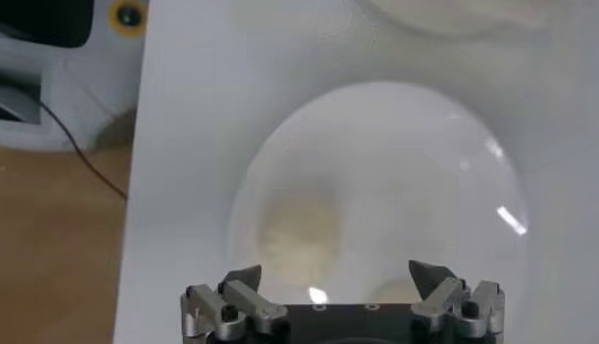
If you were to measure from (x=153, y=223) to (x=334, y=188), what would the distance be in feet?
0.57

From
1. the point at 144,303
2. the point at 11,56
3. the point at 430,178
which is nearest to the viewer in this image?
the point at 144,303

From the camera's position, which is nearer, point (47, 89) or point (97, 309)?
point (47, 89)

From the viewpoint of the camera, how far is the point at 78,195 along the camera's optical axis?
108.3cm

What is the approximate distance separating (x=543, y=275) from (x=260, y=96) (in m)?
0.38

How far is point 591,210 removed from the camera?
41.8 cm

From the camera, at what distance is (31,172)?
1070 millimetres

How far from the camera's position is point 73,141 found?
0.86 meters

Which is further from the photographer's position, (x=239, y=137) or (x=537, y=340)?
(x=537, y=340)

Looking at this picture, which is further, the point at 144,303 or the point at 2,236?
the point at 2,236

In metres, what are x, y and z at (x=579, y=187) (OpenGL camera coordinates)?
(0.337, -0.018, -0.416)

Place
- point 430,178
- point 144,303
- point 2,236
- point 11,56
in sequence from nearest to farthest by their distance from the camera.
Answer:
1. point 144,303
2. point 430,178
3. point 11,56
4. point 2,236

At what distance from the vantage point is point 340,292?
0.36 m

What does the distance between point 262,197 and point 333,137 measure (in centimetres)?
9.0

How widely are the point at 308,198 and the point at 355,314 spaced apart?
0.664 ft

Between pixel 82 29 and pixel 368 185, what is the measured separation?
76.3 cm

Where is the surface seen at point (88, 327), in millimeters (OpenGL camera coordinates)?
(-616, -456, -1074)

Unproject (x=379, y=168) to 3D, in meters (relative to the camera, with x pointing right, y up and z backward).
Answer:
(0.082, 0.003, -0.371)

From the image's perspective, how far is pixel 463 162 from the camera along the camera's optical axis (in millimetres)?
380

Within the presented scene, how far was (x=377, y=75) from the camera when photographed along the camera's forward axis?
0.38 metres

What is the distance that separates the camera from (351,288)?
14.36 inches

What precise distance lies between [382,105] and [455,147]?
0.306 ft

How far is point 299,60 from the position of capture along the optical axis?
36.8 centimetres
